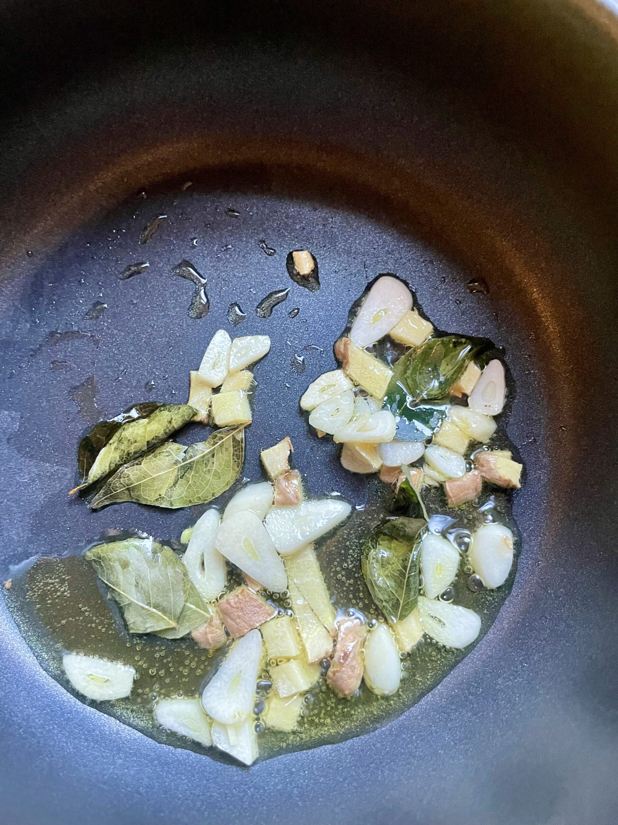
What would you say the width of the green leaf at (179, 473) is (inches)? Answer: 0.5 inches
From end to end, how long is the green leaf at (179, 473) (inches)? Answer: 1.3 inches
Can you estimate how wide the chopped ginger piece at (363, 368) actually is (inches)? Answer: 0.3 inches
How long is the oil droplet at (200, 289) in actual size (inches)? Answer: 0.5 inches
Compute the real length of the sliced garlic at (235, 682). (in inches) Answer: 0.9 inches
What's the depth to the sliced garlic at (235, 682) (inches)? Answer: 4.7 inches
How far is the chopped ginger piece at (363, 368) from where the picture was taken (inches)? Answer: 5.2 inches
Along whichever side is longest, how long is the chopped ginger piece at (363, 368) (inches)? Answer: 0.6 inches
